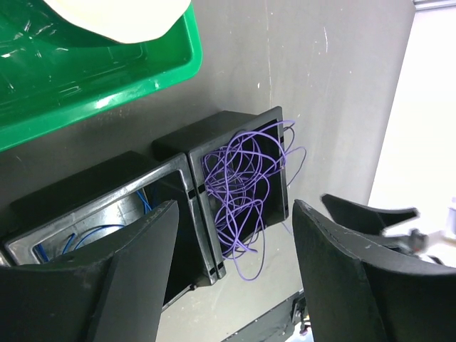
Prompt: Along the approach axis, how far is the purple coil near (242, 185) ahead of the jaws? Report lengths in cm. Roughly is fine.
Response: about 12 cm

Prompt: How much do the fingers need to go left or right to get in line with the purple coil near (242, 185)? Report lengths in cm. Roughly is fine.
Response: right by 1 cm

